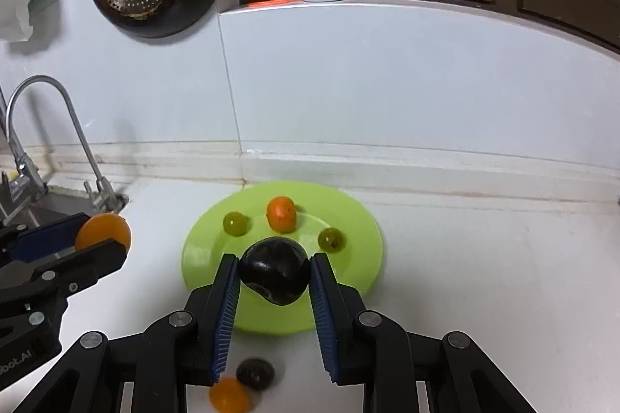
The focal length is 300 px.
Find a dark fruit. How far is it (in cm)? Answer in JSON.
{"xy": [273, 267], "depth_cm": 11.2}
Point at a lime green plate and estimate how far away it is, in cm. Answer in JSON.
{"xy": [322, 207], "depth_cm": 37.1}
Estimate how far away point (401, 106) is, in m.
0.346
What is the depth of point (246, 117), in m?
0.412
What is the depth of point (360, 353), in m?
0.065
